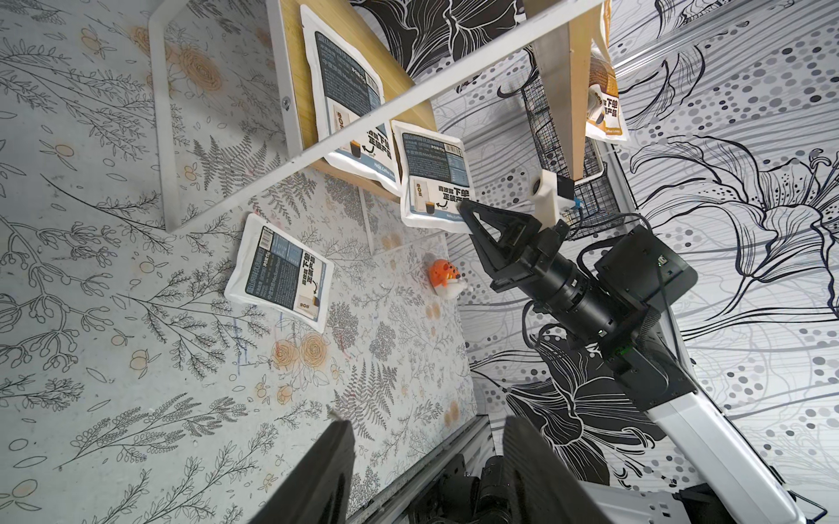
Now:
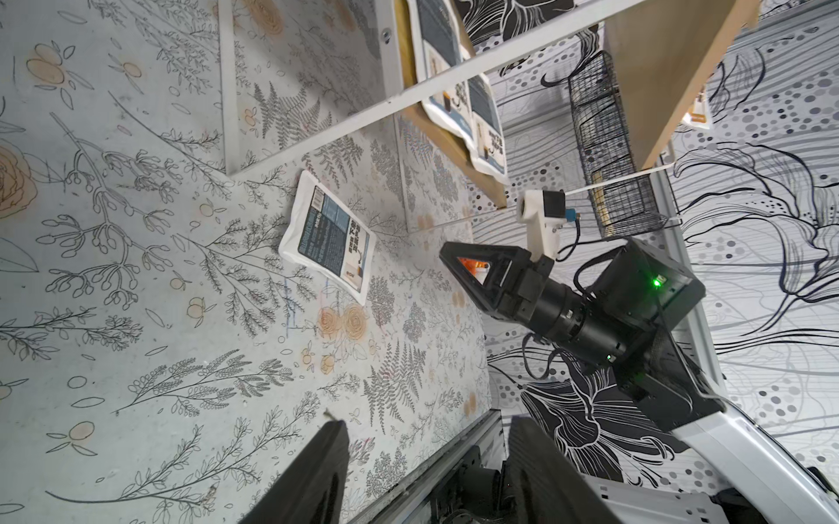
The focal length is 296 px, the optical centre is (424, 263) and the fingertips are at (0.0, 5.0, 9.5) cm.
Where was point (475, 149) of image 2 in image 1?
[397, 189]
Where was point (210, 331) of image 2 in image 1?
[155, 380]
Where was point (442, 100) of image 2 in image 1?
[350, 150]
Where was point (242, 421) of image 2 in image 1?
[193, 460]
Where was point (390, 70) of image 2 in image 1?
[291, 133]
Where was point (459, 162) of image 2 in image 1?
[388, 195]
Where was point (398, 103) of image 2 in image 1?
[301, 162]
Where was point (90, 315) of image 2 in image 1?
[29, 381]
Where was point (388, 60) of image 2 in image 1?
[289, 124]
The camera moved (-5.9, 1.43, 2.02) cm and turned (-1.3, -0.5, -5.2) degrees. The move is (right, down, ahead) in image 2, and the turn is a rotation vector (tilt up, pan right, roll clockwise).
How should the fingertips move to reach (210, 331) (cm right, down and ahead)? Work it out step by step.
Same point in image 1: (155, 380)
Lens distortion: small
With the camera's turn undone = (155, 380) rotated by (1.3, 0.5, 5.2) degrees = (153, 347)
Shift in x = 153 - 210 = -57 px
Pixels from centre = 153 - 424 = -271 px
Depth = (focal length * move right - pixels from centre * move ahead) / shift = (296 * (-5.9) - (-271) * 2.02) / (-57) = (-1746.4 - (-547.42)) / (-57) = -1198.98 / (-57) = 21.0 cm
Right of the camera ≈ -15.2 cm
Down from the camera ≈ 4.6 cm
From the fingertips = (right, down, depth) - fingertips = (-15.2, 4.6, 21.0) - (0.0, 5.0, 9.5) = (-15.2, -0.4, 11.5) cm
Between the fingers? no
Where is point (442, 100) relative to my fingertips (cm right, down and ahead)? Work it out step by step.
Same point in image 1: (350, 150)
Lens distortion: small
With the camera's turn undone = (350, 150) rotated by (1.3, 0.5, 5.2) degrees = (363, 136)
Shift in x = 363 - 442 = -79 px
Pixels from centre = 363 - 424 = -61 px
Depth = (focal length * move right - pixels from centre * move ahead) / shift = (296 * (-5.9) - (-61) * 2.02) / (-79) = (-1746.4 - (-123.22)) / (-79) = -1623.18 / (-79) = 20.5 cm
Right of the camera ≈ 1.3 cm
Down from the camera ≈ -10.5 cm
From the fingertips = (right, down, depth) - fingertips = (1.3, -10.5, 20.5) - (0.0, 5.0, 9.5) = (1.3, -15.5, 11.0) cm
Between the fingers? no
